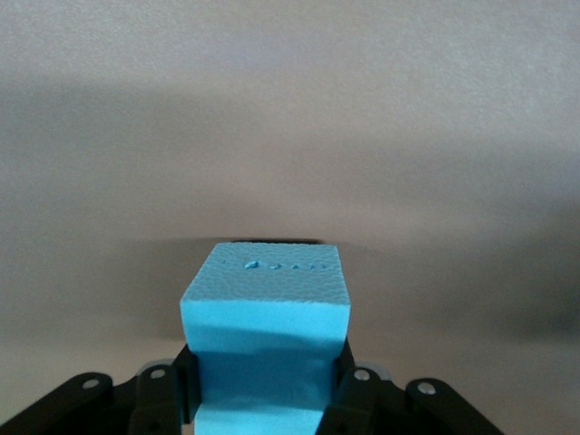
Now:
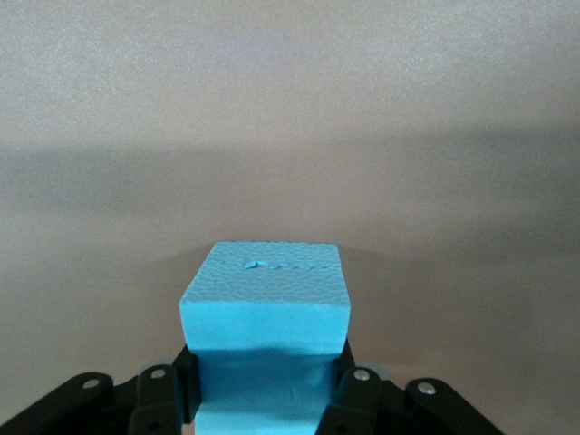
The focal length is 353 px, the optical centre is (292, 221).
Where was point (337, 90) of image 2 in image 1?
[384, 189]
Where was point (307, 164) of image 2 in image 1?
[345, 243]
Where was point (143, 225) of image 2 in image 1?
[188, 270]
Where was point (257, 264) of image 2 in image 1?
moved
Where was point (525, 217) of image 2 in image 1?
[510, 310]
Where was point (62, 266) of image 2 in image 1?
[103, 294]
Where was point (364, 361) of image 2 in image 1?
hidden
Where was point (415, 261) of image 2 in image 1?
[417, 331]
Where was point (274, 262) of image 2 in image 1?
moved
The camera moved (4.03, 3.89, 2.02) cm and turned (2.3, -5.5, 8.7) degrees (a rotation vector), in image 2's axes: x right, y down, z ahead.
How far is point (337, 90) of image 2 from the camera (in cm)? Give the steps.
Same point in image 1: (384, 189)
Lens distortion: small
Without the rotation = (384, 189) rotated by (-2.3, 5.5, -8.7) degrees = (416, 186)
Shift in y = 186 − 90 = 96 px
Pixels from centre = 186 − 221 = -35 px
Depth = (focal length × move down − pixels from centre × move ahead) ÷ shift = (353 × 3.89 − (-35) × 2.02) ÷ 96 = (1373.17 − (-70.7)) ÷ 96 = 1443.87 ÷ 96 = 15.0 cm
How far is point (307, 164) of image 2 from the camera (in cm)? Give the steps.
Same point in image 1: (345, 243)
Lens distortion: small
Without the rotation = (345, 243) rotated by (-2.3, 5.5, -8.7) degrees = (384, 247)
Shift in y = 247 − 164 = 83 px
Pixels from centre = 247 − 221 = 26 px
Depth = (focal length × move down − pixels from centre × move ahead) ÷ shift = (353 × 3.89 − 26 × 2.02) ÷ 83 = (1373.17 − 52.52) ÷ 83 = 1320.65 ÷ 83 = 15.9 cm
